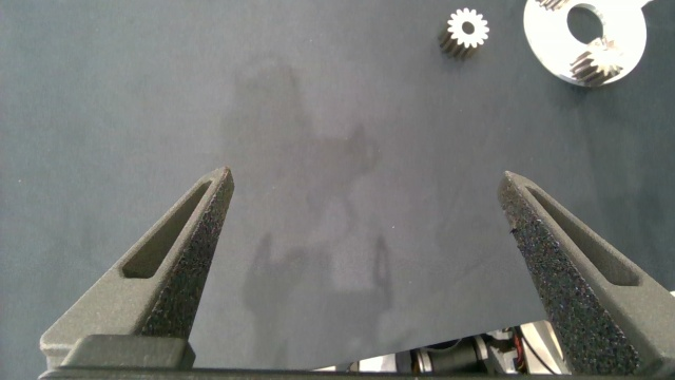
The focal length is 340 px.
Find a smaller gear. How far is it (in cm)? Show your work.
Location: (462, 37)
Endpoints: (447, 22), (479, 46)
Apparent size = √((479 − 447)² + (46 − 22)²) = 40 px
True size ≈ 4.0 cm
Depth = focal length × true size ÷ apparent size = 340 × 4.0 ÷ 40 = 34.0 cm
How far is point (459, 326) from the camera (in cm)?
32.1
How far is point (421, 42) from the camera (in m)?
0.359
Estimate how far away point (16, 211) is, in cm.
29.3
